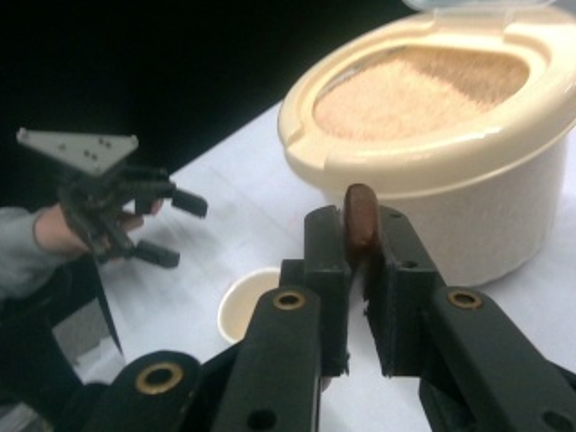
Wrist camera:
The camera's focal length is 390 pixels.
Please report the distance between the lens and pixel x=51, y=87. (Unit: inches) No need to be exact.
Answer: 41 in
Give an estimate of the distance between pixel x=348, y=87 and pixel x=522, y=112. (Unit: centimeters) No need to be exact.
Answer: 14 cm
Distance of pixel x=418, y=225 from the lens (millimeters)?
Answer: 229 mm
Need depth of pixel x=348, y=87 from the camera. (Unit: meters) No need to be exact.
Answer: 0.30 m
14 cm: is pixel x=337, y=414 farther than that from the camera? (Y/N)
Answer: Y
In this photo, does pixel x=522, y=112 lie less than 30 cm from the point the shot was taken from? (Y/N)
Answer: Y
